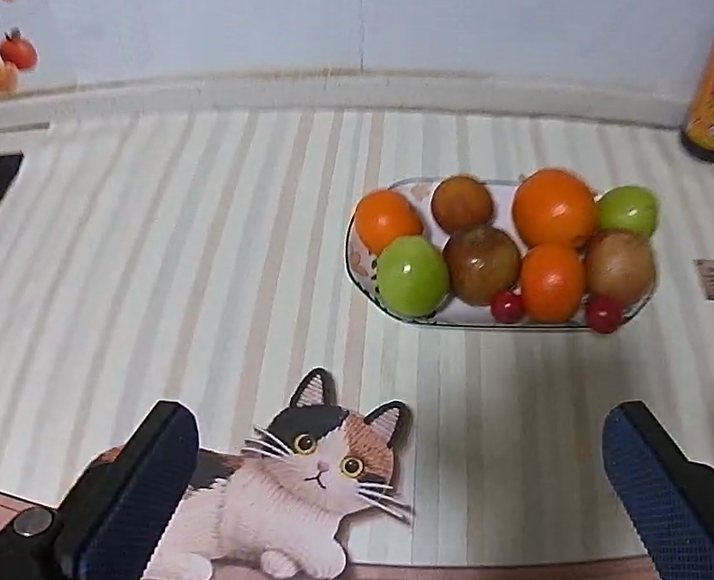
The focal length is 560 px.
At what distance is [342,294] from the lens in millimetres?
466

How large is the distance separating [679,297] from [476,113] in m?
0.300

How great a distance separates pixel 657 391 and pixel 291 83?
0.482 m

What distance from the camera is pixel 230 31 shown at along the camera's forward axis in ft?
1.769

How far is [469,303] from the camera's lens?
0.423 metres

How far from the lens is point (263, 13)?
517 millimetres

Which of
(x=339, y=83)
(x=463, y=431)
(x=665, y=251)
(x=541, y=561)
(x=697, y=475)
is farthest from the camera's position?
(x=339, y=83)

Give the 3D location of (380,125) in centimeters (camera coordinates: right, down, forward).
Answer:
(2.4, -17.9, 58.4)

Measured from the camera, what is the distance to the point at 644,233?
1.379 feet

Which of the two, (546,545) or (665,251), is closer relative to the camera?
(546,545)

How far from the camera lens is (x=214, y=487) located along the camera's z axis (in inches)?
14.88

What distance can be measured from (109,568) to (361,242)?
1.316 ft

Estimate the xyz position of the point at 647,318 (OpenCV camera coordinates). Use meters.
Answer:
(0.251, 0.028, 0.433)

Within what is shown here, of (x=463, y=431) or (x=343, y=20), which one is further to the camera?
(x=343, y=20)

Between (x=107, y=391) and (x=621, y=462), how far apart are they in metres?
0.420

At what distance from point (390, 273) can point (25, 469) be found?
344 mm

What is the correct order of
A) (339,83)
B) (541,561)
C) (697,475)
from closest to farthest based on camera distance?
(697,475)
(541,561)
(339,83)

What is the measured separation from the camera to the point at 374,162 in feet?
1.814

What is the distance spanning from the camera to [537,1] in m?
0.478

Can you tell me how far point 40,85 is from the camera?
601 millimetres

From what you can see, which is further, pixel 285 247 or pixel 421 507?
pixel 285 247

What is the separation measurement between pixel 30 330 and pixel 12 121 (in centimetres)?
35.8

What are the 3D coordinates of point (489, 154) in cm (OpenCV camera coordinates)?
(13.7, -14.1, 55.2)
